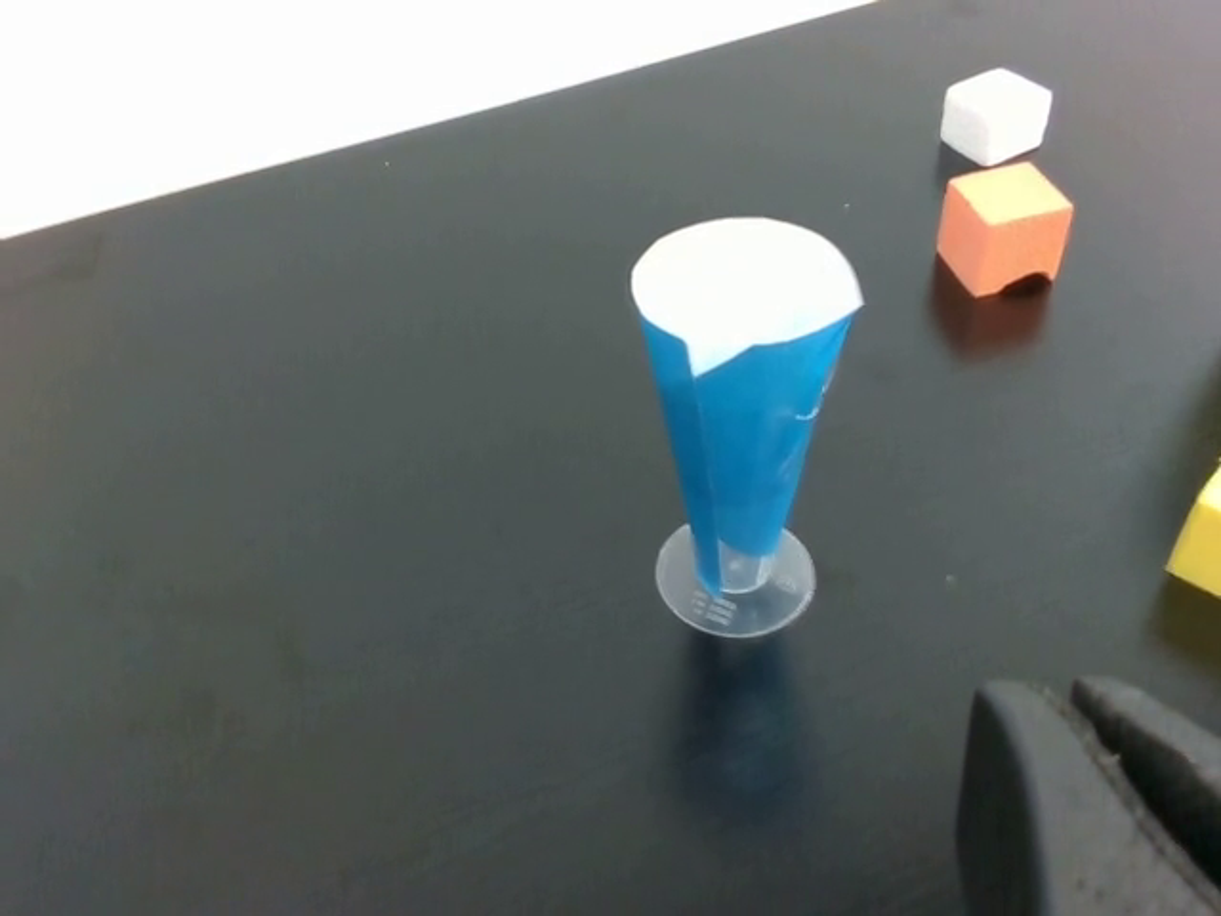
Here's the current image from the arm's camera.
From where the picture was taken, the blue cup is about 33.5 centimetres away.
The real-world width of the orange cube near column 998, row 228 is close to 5.8 centimetres.
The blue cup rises 13.0 centimetres from the table.
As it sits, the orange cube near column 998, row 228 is 3.6 centimetres tall.
